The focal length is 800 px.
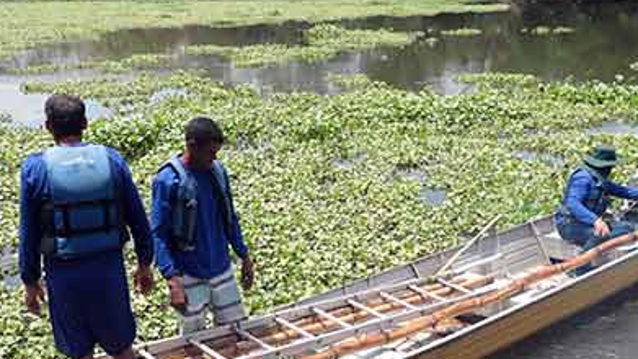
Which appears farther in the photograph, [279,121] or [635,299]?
[279,121]

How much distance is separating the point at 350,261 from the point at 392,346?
288cm

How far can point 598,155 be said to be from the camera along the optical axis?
8533 mm

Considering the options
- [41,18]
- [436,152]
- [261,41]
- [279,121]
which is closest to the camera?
[436,152]

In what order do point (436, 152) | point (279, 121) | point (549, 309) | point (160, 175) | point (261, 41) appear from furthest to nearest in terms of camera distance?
point (261, 41) → point (279, 121) → point (436, 152) → point (549, 309) → point (160, 175)

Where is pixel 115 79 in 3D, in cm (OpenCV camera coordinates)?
(-678, -333, 2721)

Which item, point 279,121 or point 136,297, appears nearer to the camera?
point 136,297

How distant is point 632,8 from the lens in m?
50.9

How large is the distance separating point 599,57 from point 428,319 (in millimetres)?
26153

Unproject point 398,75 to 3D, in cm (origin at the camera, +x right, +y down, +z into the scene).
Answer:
(279, -360, 2776)

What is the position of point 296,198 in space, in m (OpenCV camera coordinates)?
(-0.35, 0.29, 12.50)

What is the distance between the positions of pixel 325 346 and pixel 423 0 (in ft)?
199

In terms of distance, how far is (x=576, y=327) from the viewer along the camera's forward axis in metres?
8.40

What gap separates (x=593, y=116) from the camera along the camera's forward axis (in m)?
18.0

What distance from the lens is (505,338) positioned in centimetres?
757

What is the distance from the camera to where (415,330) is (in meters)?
6.77

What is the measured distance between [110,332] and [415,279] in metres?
3.64

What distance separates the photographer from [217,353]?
6.28 metres

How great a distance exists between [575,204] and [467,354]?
231 cm

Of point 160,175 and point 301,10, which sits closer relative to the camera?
point 160,175

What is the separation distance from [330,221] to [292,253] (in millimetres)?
1492

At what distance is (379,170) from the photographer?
46.7ft

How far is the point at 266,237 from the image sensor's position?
423 inches
